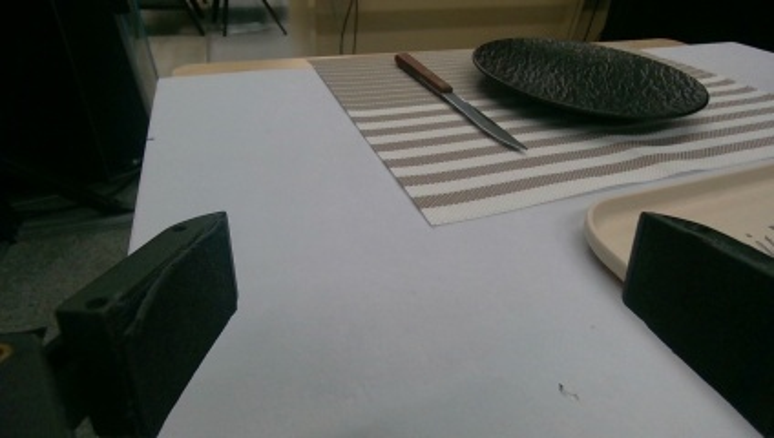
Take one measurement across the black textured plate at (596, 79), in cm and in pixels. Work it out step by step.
True span ≈ 20.2 cm
Edge pixels: (473, 53), (705, 104)
Apparent span = √((705 - 473)² + (104 - 53)²) = 238 px
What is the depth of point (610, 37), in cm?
158.1
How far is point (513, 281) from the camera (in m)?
0.185
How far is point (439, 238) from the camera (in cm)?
20.7
